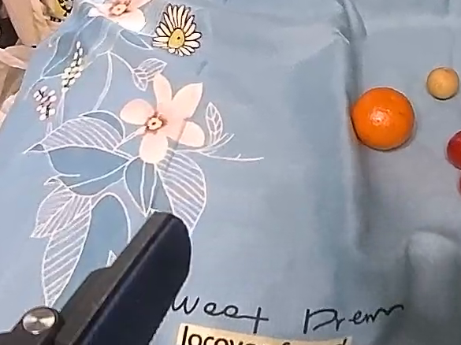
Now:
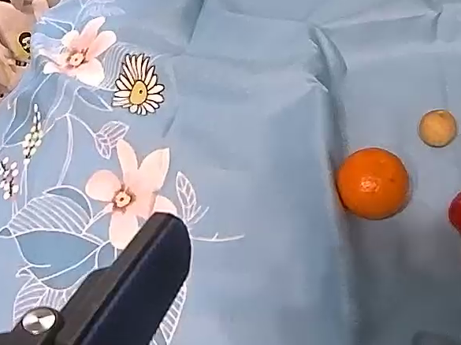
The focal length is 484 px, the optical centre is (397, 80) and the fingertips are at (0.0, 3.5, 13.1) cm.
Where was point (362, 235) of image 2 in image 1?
[369, 162]
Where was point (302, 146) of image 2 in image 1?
[322, 89]
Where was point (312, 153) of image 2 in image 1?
[331, 93]
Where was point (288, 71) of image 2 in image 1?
[314, 25]
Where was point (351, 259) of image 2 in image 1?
[359, 180]
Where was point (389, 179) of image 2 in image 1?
[397, 113]
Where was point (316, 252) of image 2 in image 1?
[327, 173]
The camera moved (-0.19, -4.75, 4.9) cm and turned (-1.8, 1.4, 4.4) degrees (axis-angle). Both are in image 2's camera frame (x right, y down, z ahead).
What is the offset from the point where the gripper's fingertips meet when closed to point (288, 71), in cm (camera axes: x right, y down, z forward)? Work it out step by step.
In image 1: (314, 25)
Lens distortion: small
With the camera's turn undone = (314, 25) rotated by (1.8, -1.4, -4.4) degrees = (297, 16)
Disparity in y = 16 - 71 = -55 px
Pixels from centre = 16 - 80 = -64 px
Depth = (focal length * move down - pixels from centre * move ahead) / disparity = (484 * (-4.75) - (-64) * 4.9) / (-55) = (-2299 - (-313.6)) / (-55) = -1985.4 / (-55) = 36.1 cm
Right of the camera = (x - centre x) * depth / focal length = (288 - 397) * 36.1 / 484 = -8.1 cm
Down from the camera = (y - centre y) * depth / focal length = (71 - 80) * 36.1 / 484 = -0.7 cm
From the fingertips = (right, down, depth) - fingertips = (-8.1, -0.7, 36.1) - (0.0, 3.5, 13.1) = (-8.1, -4.2, 23.0) cm
Between the fingers? no
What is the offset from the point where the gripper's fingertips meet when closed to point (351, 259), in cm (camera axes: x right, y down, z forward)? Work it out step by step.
In image 1: (359, 180)
Lens distortion: too large to triangulate
Depth: about 26.0 cm
Right of the camera: about -2.6 cm
Down from the camera: about 10.1 cm
From the fingertips = (right, down, depth) - fingertips = (-2.6, 10.1, 26.0) - (0.0, 3.5, 13.1) = (-2.6, 6.6, 12.9) cm
Between the fingers? no
